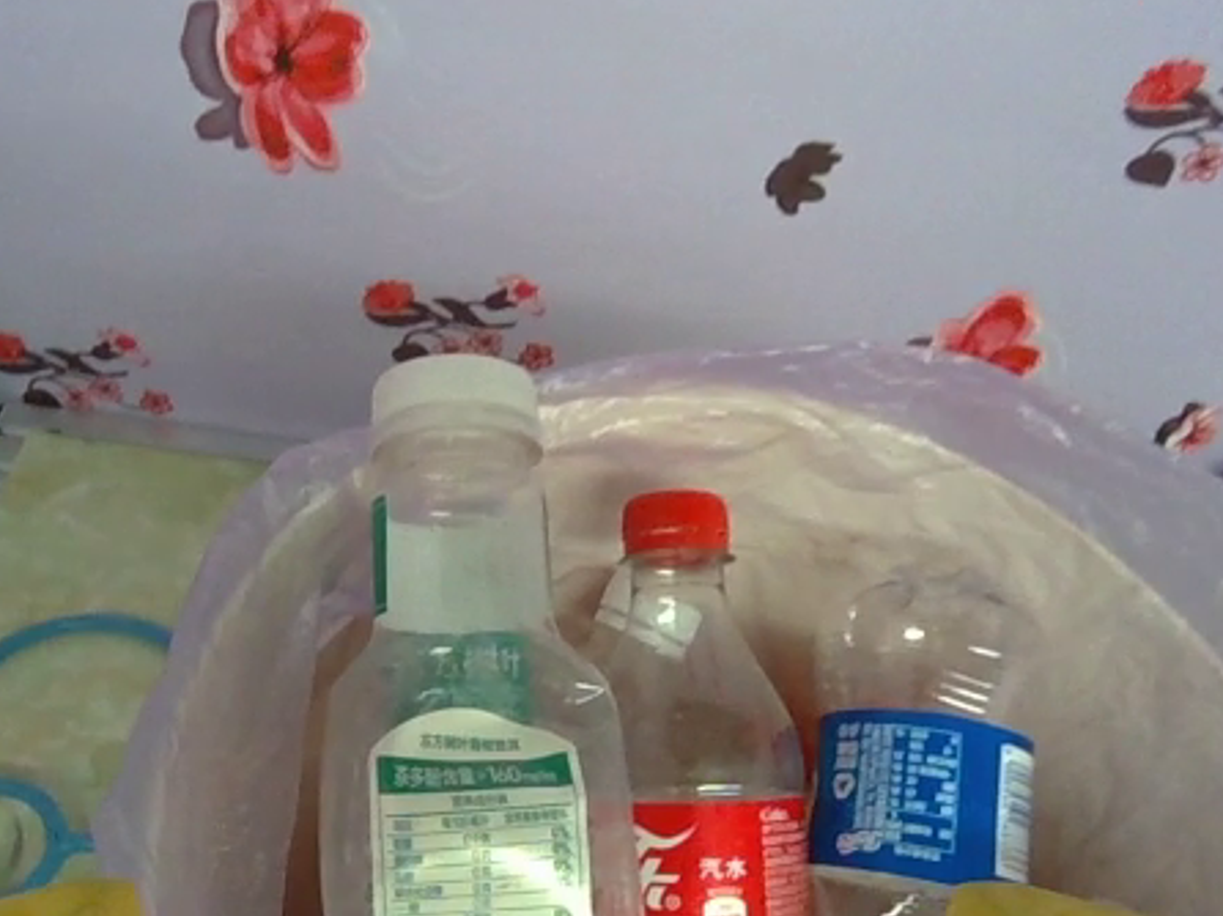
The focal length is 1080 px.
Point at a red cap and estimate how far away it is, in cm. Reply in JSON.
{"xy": [659, 519], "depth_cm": 30.0}
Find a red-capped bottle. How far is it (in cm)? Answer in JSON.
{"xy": [714, 752], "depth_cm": 27.3}
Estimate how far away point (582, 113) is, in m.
0.531
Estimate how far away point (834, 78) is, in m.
0.514
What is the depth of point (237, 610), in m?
0.234
